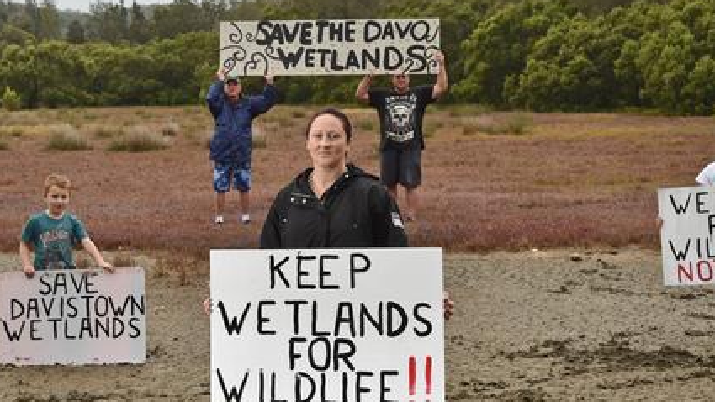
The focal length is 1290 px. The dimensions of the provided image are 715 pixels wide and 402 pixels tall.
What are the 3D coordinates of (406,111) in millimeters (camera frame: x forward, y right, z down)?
(15302, 577, -1055)

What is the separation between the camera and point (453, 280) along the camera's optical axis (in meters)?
13.4

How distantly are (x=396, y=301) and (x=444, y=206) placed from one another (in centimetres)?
1531

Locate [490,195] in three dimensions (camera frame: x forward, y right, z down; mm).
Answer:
(22539, 2316, -88)

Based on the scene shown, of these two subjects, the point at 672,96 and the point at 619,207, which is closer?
the point at 619,207

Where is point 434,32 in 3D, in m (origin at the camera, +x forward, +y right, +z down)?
(14.50, 0.87, -1.89)

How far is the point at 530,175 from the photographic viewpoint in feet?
90.8

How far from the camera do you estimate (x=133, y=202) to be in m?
22.6

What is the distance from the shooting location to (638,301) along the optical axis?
471 inches

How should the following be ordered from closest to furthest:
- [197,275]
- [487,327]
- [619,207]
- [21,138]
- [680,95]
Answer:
[487,327]
[197,275]
[619,207]
[21,138]
[680,95]

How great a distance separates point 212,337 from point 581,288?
305 inches

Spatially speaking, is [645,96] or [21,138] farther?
[645,96]

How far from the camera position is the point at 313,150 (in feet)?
18.0

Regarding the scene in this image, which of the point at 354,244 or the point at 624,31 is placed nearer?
the point at 354,244

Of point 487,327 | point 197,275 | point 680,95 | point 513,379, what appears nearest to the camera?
point 513,379

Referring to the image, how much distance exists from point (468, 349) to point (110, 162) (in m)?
25.1

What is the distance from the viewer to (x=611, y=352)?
9471 millimetres

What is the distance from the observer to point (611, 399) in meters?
7.85

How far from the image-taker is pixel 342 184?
5563mm

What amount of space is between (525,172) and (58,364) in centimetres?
2025

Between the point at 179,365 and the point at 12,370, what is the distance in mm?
1187

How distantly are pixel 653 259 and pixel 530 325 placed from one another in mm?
4613

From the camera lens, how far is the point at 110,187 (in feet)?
85.6
